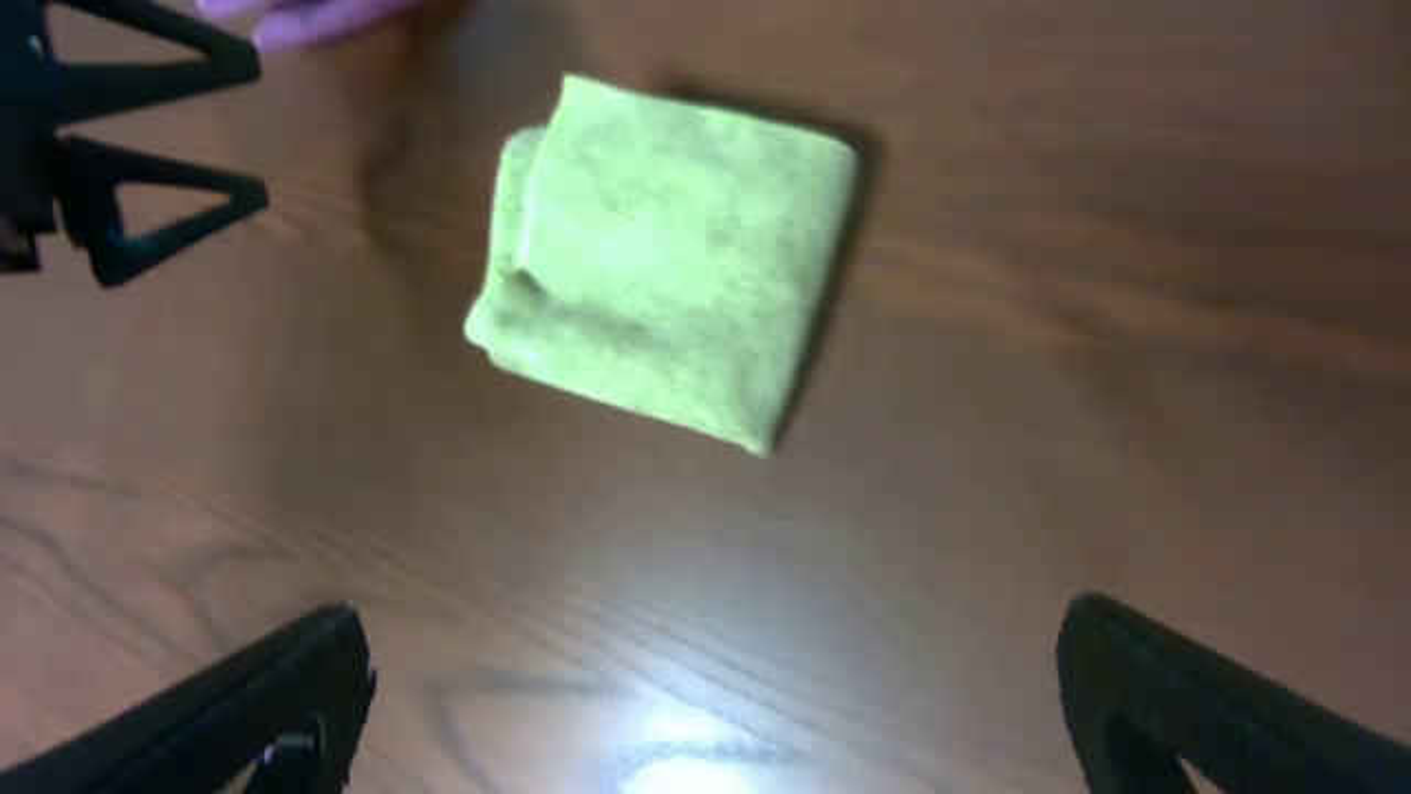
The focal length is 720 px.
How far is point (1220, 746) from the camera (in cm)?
6.3
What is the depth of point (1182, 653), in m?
0.073
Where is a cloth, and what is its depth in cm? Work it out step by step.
Position in the image: (673, 199)
Endpoints: (606, 402), (698, 107)
Size in pixels = √((698 - 606)² + (402 - 107)²) = 309 px
Real size ≈ 12.9 cm
Distance = focal length × real size / size in pixels = 720 × 12.9 / 309 = 30.1 cm
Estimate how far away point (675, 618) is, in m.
0.306
